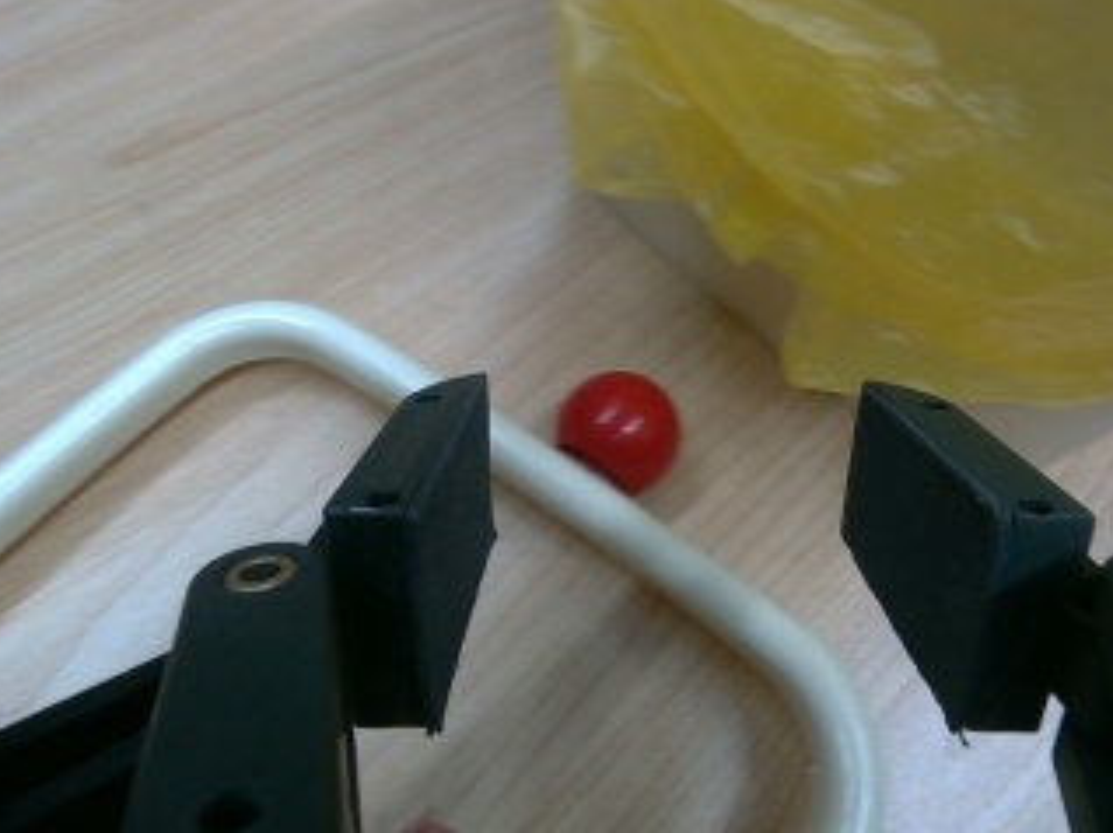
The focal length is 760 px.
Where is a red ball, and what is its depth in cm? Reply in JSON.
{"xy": [621, 428], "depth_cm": 14.3}
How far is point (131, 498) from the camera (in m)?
0.150
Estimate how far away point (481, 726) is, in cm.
13.7
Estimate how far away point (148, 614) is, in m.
0.141
